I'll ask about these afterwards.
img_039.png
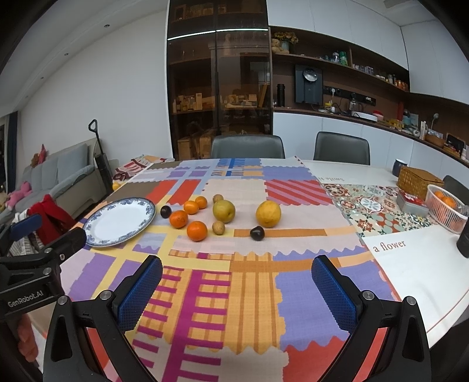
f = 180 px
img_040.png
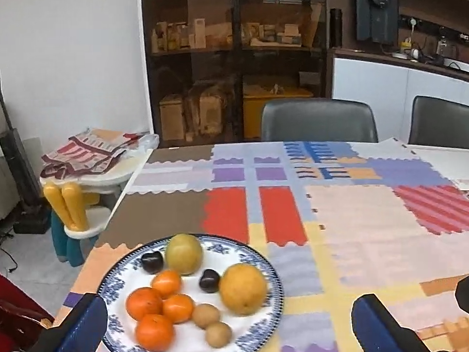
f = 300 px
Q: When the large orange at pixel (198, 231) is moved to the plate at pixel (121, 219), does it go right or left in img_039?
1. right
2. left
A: 2.
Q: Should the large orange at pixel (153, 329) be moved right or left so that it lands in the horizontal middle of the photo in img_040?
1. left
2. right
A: 2.
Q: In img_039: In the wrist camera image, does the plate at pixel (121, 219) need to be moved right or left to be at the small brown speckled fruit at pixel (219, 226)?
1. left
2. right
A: 2.
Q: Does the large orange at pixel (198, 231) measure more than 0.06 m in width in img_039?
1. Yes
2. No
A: 2.
